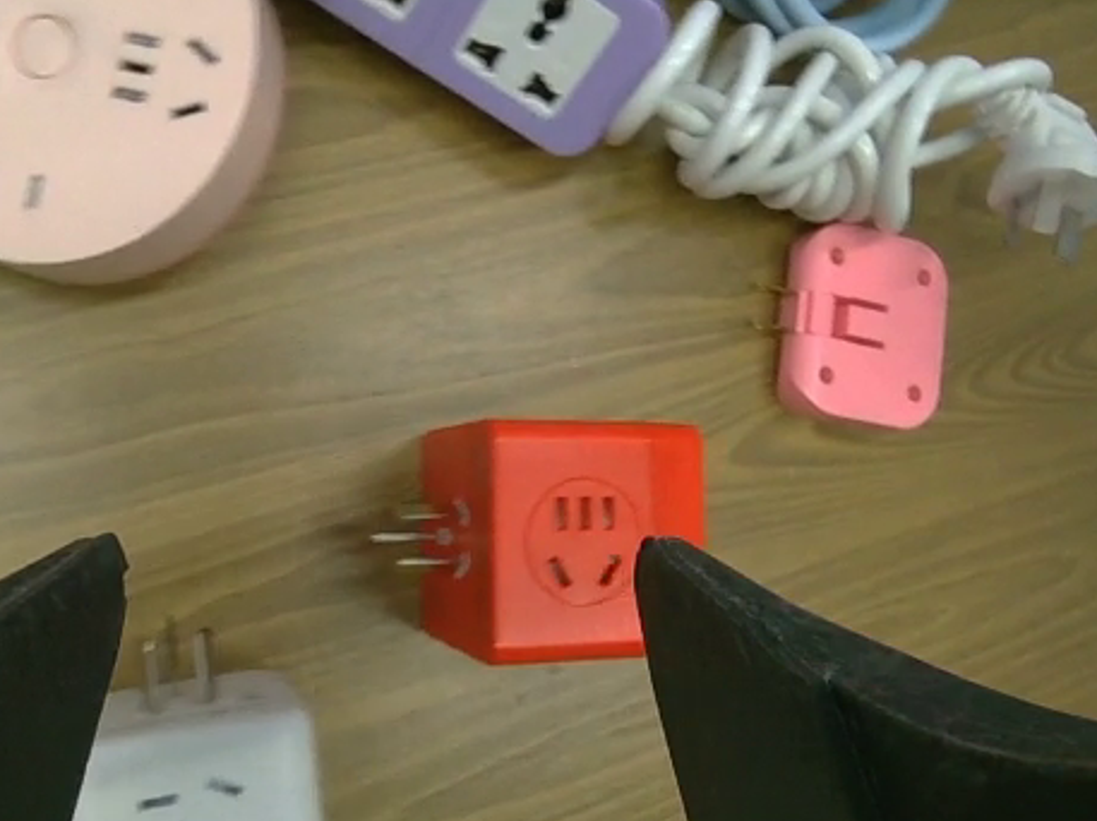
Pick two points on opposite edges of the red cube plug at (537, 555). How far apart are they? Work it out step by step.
Actual span ~ 5.7 cm
Edges: (537, 421), (537, 661)
Span in the image = 661 - 421 = 240 px
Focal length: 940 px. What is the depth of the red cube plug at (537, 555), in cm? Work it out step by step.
Distance = focal length * actual span / span in the image = 940 * 5.7 / 240 = 22.3 cm
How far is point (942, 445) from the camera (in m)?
0.34
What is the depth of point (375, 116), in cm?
28.0
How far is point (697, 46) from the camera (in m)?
0.25
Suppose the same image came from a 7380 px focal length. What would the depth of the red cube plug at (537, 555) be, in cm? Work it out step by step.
Distance = focal length * actual span / span in the image = 7380 * 5.7 / 240 = 175.3 cm
